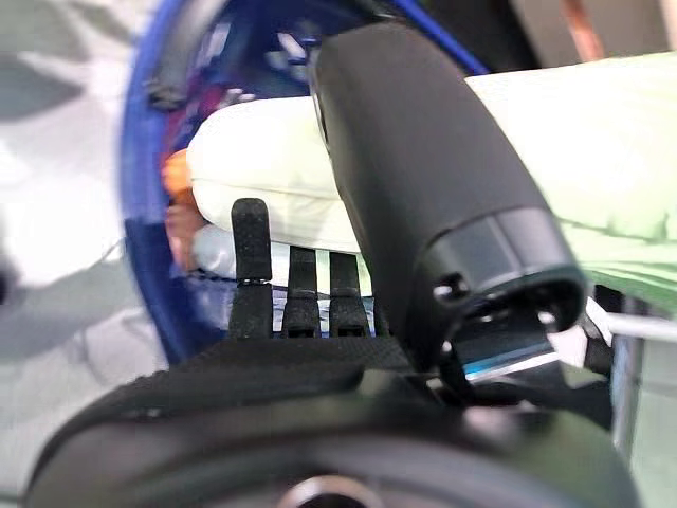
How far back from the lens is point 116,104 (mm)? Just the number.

431

